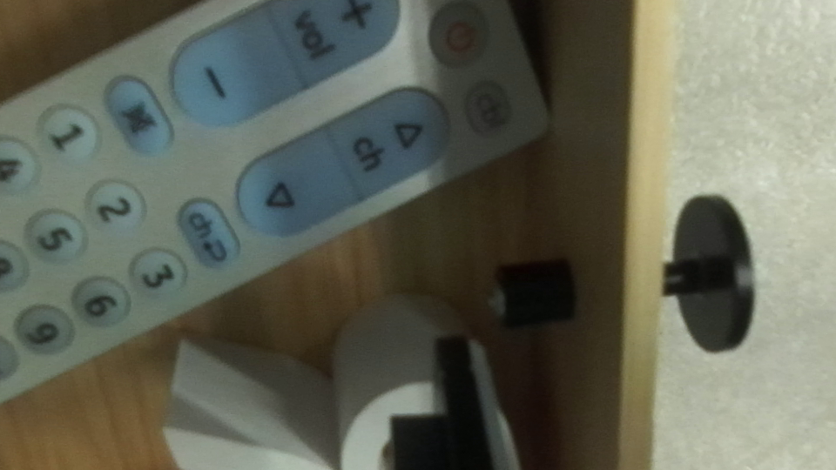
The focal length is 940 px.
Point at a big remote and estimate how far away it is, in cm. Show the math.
Location: (333, 85)
Edges: (68, 70), (187, 310)
Size in pixels = sqrt((187 - 68)**2 + (310 - 70)**2) = 268 px
Physical size ~ 4.8 cm
Distance from the camera = focal length * physical size / size in pixels = 940 * 4.8 / 268 = 16.8 cm
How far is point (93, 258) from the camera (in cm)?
17.7
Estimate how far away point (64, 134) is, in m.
0.167
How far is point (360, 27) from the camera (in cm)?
16.6
